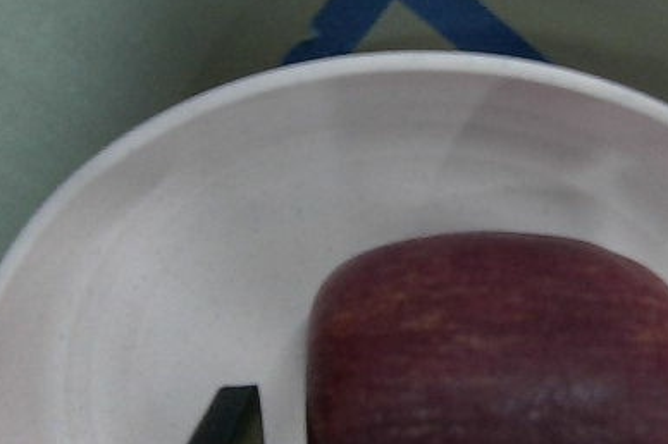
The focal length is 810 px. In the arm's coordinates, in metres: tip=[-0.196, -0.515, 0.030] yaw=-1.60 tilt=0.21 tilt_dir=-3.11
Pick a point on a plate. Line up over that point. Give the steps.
Plate: at (159, 286)
Spot straight below the gripper: (500, 405)
Gap right in the picture: about -0.073 m
Gap up in the picture: about 0.015 m
Picture right, in the arm's axes = (cos(yaw), sin(yaw)) = (cos(-1.60), sin(-1.60)) = (-0.029, -1.000)
Picture up, in the arm's axes = (-sin(yaw), cos(yaw)) = (1.000, -0.029)
Move = gap right * picture right + gap up * picture up = -0.073 * (-0.029, -1.000) + 0.015 * (1.000, -0.029) = (0.017, 0.073) m
New position = tip + move = (-0.196, -0.515) + (0.017, 0.073) = (-0.179, -0.442) m
Length of the move = sqrt(0.017^2 + 0.073^2) = 0.075 m
Lined up to begin with (within 0.02 m)? 0.075 >= 0.02, so no
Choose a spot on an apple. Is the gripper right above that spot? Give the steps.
Apple: at (515, 436)
Spot straight below the gripper: (500, 405)
Gap right in the picture: about -0.001 m
Gap up in the picture: about 0.023 m, ignoring height (the point only appears below the landing spot because of the viewpoint)
Picture right, in the arm's axes = (cos(yaw), sin(yaw)) = (cos(-1.60), sin(-1.60)) = (-0.029, -1.000)
Picture up, in the arm's axes = (-sin(yaw), cos(yaw)) = (1.000, -0.029)
Move = gap right * picture right + gap up * picture up = -0.001 * (-0.029, -1.000) + 0.023 * (1.000, -0.029) = (0.023, 0.000) m
New position = tip + move = (-0.196, -0.515) + (0.023, 0.000) = (-0.173, -0.515) m
Length of the move = sqrt(0.023^2 + 0.000^2) = 0.023 m
Lined up (within 0.02 m)? 0.023 >= 0.02, so no
